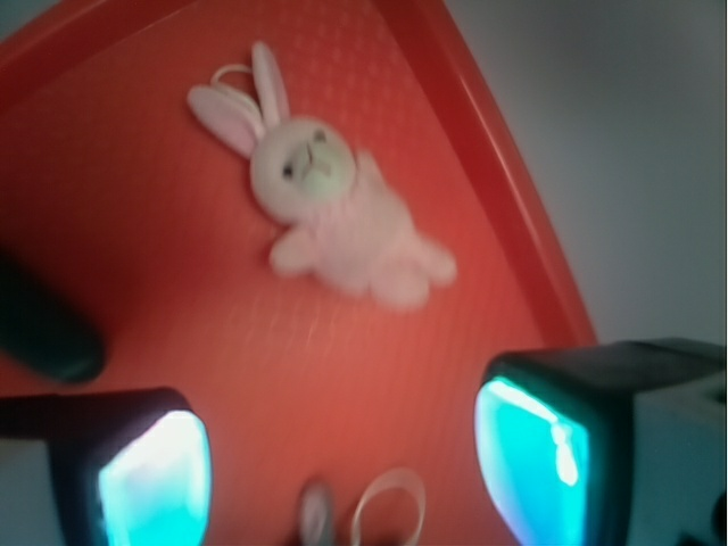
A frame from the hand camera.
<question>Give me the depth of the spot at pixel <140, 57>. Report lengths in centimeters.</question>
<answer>12.9 cm</answer>
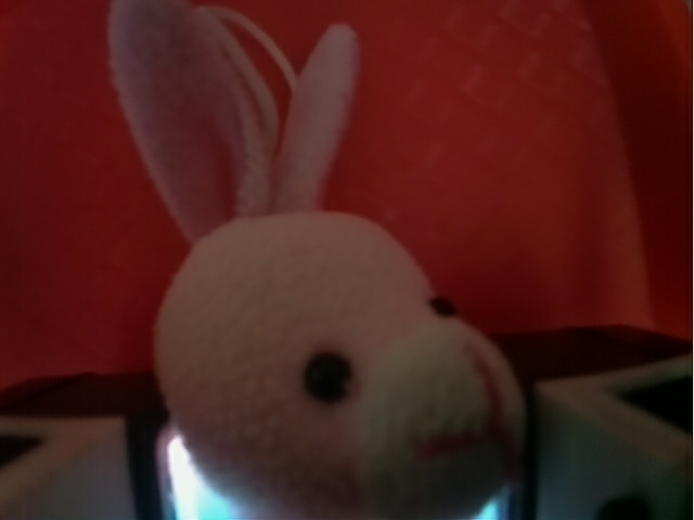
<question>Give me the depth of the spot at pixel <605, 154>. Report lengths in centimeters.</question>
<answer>6.1 cm</answer>
